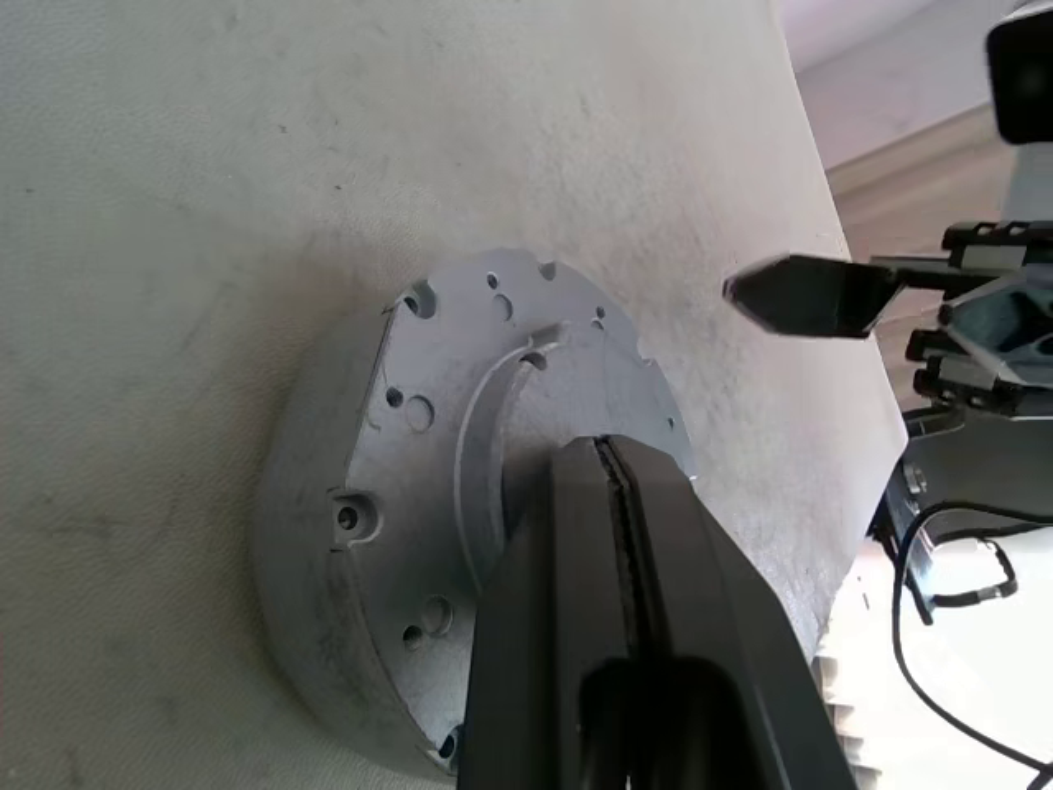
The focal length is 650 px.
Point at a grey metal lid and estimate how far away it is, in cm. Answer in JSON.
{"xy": [494, 354], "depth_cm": 11.4}
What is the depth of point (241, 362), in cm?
11.5
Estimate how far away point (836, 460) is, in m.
0.414
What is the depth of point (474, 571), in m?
0.097
